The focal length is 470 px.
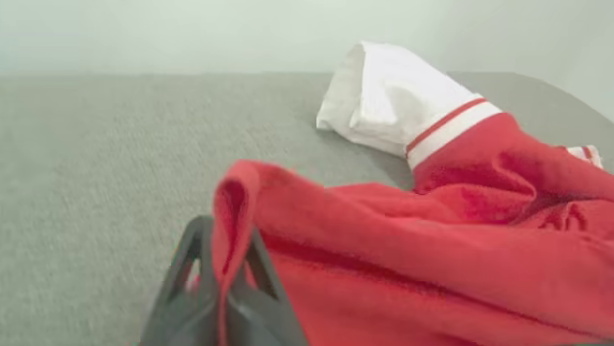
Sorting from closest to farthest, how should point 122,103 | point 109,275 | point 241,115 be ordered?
point 109,275 < point 122,103 < point 241,115

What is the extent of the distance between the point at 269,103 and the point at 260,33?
261mm

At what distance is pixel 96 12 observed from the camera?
17.53 inches

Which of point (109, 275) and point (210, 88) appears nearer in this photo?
point (109, 275)

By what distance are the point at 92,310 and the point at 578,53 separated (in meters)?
1.036

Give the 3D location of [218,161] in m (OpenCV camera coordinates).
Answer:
(-0.049, -0.007, 0.254)

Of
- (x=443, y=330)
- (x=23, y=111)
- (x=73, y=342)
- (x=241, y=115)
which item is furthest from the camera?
(x=241, y=115)

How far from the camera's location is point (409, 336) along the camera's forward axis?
0.192 meters

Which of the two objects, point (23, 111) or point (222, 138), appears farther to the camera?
point (222, 138)

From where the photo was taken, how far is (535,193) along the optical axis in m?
0.278

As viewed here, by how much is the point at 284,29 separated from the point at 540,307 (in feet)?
1.509

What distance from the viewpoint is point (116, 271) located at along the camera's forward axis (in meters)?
0.169

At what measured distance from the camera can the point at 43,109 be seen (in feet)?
0.758

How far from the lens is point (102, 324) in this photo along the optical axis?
0.150 m

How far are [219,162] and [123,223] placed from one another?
7.7cm

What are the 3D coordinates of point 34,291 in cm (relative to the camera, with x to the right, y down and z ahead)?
(-9.7, 4.2, 14.7)

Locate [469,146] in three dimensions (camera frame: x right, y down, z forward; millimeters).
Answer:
(85, -13, 274)

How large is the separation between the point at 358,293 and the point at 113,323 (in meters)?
0.094

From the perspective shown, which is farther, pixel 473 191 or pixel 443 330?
pixel 473 191

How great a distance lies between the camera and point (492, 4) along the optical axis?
2.491 ft

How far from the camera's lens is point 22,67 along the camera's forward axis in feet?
1.416

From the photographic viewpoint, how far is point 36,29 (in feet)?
1.382

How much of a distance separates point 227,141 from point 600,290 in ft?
0.638
